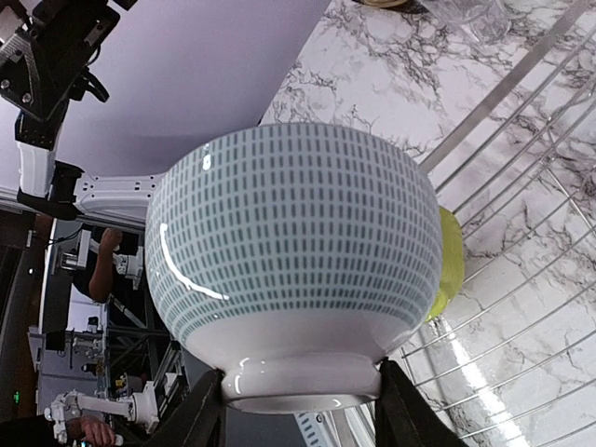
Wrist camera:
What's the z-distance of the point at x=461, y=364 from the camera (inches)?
9.3 in.

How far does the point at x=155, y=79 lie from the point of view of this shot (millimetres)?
597 mm.

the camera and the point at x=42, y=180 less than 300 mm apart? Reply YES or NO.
NO.

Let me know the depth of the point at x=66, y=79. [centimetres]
18.7 cm.

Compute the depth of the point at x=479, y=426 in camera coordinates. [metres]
0.204 m.

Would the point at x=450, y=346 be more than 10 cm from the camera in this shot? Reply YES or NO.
YES.

